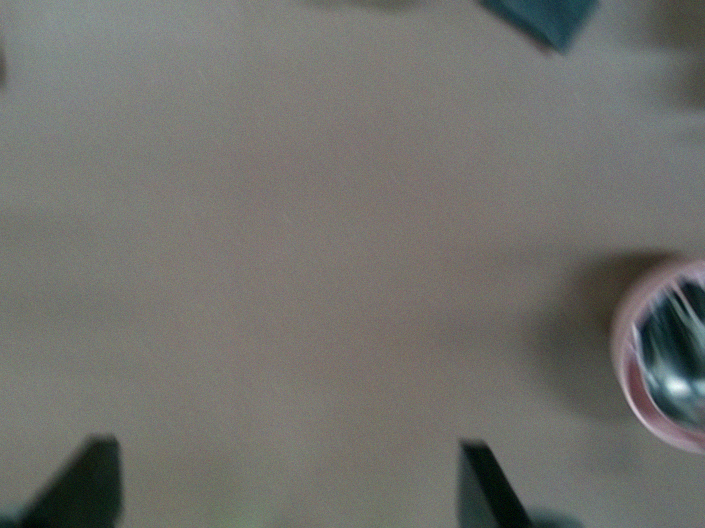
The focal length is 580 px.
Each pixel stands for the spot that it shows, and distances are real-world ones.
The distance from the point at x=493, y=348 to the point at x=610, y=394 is 148 millimetres.
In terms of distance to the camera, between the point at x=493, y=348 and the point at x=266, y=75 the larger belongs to the point at x=493, y=348.
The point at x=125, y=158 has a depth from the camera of 583 millimetres.
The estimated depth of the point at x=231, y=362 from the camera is 651 millimetres.
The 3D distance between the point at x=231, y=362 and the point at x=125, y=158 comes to 250 millimetres.
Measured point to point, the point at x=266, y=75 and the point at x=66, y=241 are 281 millimetres apart.
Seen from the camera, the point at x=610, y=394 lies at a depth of 665 millimetres.
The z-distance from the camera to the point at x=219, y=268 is 619 millimetres.
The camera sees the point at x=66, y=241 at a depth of 608 millimetres.
